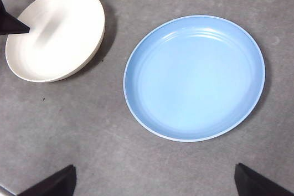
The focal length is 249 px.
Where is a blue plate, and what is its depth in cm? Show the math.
Location: (195, 78)
Opposite edges: (123, 78), (264, 78)
Size in pixels = 264 − 123 = 141 px
Real size ≈ 19.9 cm
Distance from the camera = focal length × real size / size in pixels = 249 × 19.9 / 141 = 35.1 cm
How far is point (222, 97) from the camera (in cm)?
35.5
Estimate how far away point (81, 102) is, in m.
0.415
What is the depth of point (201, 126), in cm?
34.5
